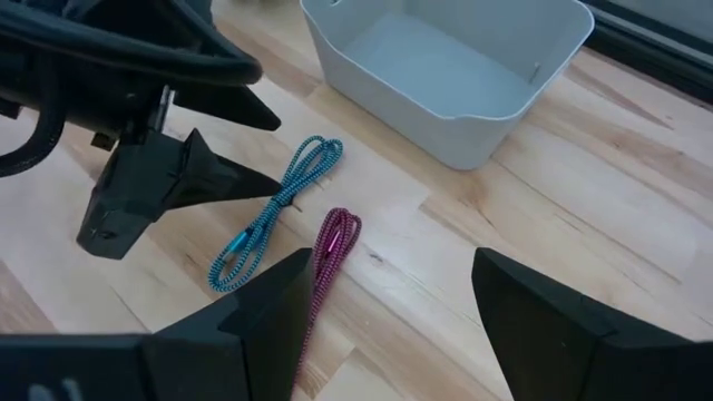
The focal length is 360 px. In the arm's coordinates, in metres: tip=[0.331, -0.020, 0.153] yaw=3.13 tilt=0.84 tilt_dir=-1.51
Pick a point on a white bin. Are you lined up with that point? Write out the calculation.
White bin: pixel (447, 65)
Going straight down, the gripper lands at: (395, 333)
Gap right in the picture: about 0.059 m
Gap up in the picture: about 0.245 m
Picture right, in the arm's axes = (cos(yaw), sin(yaw)) = (cos(3.13), sin(3.13)) = (-1.000, 0.012)
Picture up, in the arm's axes = (-sin(yaw), cos(yaw)) = (-0.012, -1.000)
Move = gap right * picture right + gap up * picture up = 0.059 * (-1.000, 0.012) + 0.245 * (-0.012, -1.000) = (-0.062, -0.244) m
Target = tip + move = (0.331, -0.020) + (-0.062, -0.244) = (0.269, -0.264) m
Distance to move = sqrt((-0.062)^2 + (-0.244)^2) = 0.252 m
Lined up (within 0.02 m)? 0.252 >= 0.02, so no
